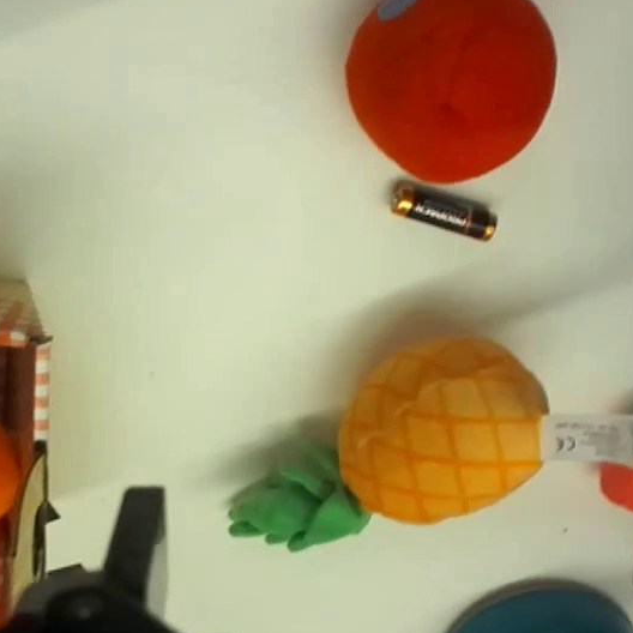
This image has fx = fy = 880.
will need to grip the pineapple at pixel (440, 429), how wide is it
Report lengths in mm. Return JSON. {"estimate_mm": 92}
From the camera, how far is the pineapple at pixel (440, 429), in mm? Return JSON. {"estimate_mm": 388}
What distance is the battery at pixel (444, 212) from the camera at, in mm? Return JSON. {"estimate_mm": 408}
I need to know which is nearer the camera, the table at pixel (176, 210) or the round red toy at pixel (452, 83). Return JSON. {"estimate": "round red toy"}
